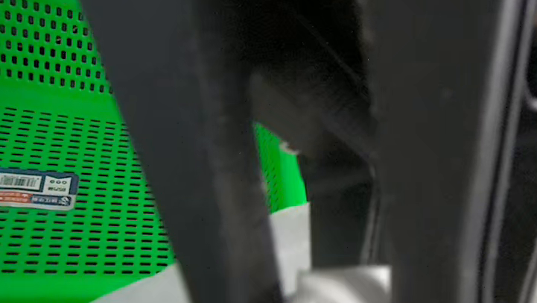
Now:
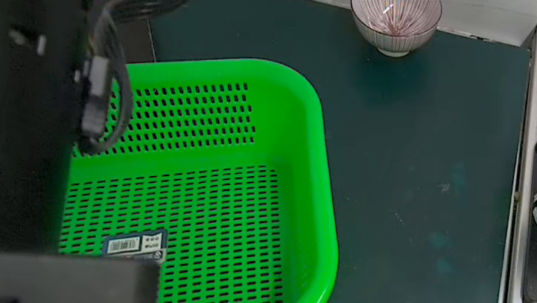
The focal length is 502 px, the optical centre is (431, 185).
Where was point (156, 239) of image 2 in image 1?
[64, 183]
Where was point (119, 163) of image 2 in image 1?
[20, 92]
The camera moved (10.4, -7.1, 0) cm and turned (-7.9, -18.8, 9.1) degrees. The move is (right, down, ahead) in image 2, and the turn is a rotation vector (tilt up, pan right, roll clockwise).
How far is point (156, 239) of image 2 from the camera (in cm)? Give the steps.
Match in image 1: (64, 183)
Lens distortion: small
With the camera's turn undone = (64, 183) rotated by (7.9, 18.8, -9.1) degrees = (271, 156)
Shift in x = 271 - 156 = 115 px
Pixels from centre = 271 - 431 = -160 px
Depth = (focal length × move right - pixels from centre × move ahead) / shift = (502 × 10.4 - (-160) × 0) / 115 = (5220.8 - 0) / 115 = 5220.8 / 115 = 45.4 cm
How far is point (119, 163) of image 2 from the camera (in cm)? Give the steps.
Match in image 1: (20, 92)
Lens distortion: small, but non-square pixels can throw off triangulation
Depth by eye ≈ 49.2 cm
